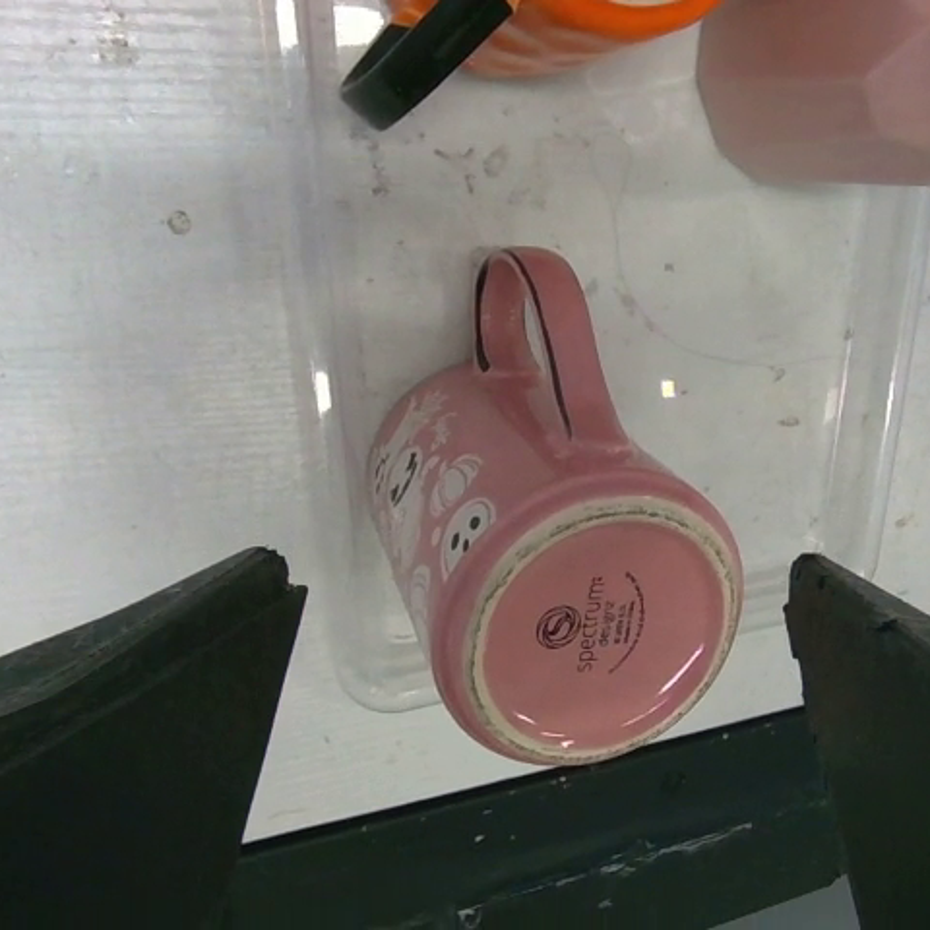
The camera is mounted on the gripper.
Input: Quick one: is the pink mug at [560, 551] under 36 millimetres wide?
Output: No
Input: How much does the pink mug at [560, 551] measure along its longest side?
Output: 131 millimetres
Input: Distance of the pink mug at [560, 551] from the lens?
Output: 200 millimetres
